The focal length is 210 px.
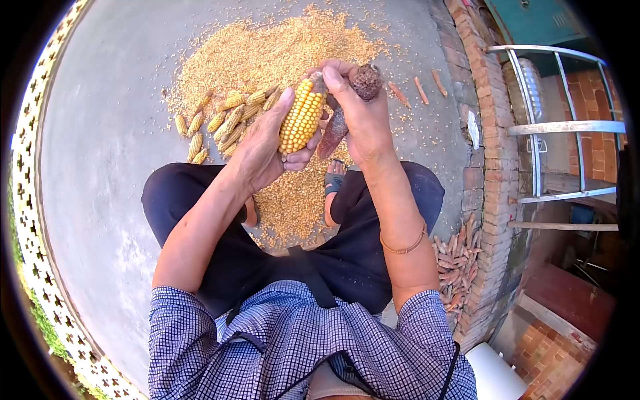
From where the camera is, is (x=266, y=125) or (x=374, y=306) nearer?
(x=266, y=125)

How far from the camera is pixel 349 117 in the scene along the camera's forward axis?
7.67 inches

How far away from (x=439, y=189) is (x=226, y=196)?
0.320 m

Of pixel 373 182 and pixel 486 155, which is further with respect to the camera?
pixel 486 155

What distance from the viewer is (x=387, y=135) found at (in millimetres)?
206

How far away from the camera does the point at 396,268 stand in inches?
11.46

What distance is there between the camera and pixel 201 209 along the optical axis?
0.741ft

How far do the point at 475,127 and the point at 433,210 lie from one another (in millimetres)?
864

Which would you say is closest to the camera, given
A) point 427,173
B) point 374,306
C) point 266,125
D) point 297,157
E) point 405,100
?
point 266,125

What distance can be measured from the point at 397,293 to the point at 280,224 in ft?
1.777

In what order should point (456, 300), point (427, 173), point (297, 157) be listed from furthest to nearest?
1. point (456, 300)
2. point (427, 173)
3. point (297, 157)

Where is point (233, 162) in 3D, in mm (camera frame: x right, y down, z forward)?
(-99, -40, 216)

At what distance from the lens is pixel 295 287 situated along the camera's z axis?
0.351 meters

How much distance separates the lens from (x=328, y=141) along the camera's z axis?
0.268m

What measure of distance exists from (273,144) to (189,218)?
149mm

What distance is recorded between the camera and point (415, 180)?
0.298 meters

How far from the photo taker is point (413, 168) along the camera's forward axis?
0.310 m

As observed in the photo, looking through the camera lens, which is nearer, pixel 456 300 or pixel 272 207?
pixel 272 207

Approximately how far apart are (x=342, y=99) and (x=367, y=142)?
52mm

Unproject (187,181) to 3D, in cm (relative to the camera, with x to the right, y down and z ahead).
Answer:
(-20.8, -2.6, 27.0)

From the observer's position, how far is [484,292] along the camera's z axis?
32.74 inches

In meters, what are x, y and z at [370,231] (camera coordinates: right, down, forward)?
(0.090, 0.060, 0.360)

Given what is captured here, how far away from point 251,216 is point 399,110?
70.3 cm
